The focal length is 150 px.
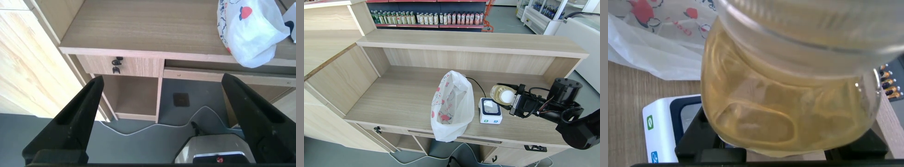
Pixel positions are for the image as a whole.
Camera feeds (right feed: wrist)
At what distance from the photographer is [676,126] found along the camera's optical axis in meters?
0.187

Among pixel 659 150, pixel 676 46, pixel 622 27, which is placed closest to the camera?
pixel 659 150

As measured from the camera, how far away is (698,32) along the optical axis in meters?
0.341

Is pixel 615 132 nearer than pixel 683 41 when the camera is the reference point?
Yes

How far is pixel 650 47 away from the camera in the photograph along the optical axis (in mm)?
246

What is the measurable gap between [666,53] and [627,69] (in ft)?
0.203

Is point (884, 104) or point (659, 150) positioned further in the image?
point (884, 104)

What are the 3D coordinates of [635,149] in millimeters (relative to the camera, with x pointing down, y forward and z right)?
(87, 195, -155)

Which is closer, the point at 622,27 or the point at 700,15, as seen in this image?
the point at 622,27

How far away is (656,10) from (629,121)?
0.204 meters

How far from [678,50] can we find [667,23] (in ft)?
0.192

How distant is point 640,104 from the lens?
216 mm

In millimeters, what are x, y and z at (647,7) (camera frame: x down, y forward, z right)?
(-133, 272, -193)

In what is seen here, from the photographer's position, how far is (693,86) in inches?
11.40

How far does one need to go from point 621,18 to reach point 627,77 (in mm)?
99

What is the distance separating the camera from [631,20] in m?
0.247

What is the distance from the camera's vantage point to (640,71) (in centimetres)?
23.1

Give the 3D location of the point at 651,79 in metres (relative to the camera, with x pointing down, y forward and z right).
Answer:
(-0.004, 0.239, -0.164)

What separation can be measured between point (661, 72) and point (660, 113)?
0.199 ft

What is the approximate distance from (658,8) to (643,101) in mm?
182

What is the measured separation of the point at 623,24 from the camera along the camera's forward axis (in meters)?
0.231

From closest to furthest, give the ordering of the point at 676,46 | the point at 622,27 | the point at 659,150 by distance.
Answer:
1. the point at 659,150
2. the point at 622,27
3. the point at 676,46

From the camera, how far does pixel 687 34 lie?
0.319 m
